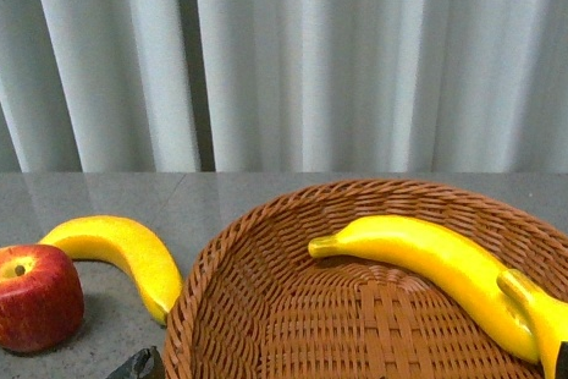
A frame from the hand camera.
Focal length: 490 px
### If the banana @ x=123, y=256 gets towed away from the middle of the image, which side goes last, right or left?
right

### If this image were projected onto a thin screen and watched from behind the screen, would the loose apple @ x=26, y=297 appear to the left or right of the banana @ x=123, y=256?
right

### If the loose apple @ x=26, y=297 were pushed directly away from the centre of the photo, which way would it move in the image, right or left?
left

